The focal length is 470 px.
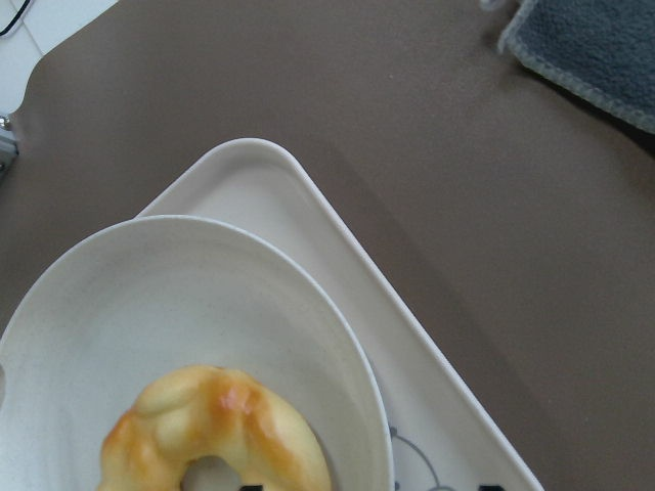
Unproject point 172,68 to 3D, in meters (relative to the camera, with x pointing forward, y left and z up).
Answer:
(0.259, 0.086, 0.097)

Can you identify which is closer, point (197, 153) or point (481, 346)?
point (481, 346)

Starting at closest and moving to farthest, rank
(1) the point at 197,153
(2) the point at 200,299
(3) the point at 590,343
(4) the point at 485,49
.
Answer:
(3) the point at 590,343, (4) the point at 485,49, (2) the point at 200,299, (1) the point at 197,153

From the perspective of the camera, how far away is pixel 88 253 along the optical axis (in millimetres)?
228

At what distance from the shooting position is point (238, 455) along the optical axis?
0.18 metres

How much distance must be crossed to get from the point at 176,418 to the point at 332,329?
72 mm

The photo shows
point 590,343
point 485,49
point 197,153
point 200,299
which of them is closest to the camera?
point 590,343

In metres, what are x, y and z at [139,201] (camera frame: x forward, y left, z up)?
(0.255, 0.102, 0.023)

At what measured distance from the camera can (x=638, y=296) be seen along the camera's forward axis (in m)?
0.18

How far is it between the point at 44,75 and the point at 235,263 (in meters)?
0.19

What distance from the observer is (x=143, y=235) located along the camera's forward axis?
0.734 feet

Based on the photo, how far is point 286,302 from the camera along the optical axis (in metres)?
0.21

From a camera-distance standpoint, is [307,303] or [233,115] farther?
[233,115]

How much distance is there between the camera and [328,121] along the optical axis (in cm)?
22.6

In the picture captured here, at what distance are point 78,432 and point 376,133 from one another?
208 millimetres

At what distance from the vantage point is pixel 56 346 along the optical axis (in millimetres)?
239

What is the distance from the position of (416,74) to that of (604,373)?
0.15 meters

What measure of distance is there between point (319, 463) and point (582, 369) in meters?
0.11

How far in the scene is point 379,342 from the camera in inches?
7.99

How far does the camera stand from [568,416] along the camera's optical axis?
0.18 metres

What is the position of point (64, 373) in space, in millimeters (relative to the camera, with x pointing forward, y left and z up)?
(240, 134, -66)

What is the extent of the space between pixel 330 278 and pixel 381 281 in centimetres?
2.4
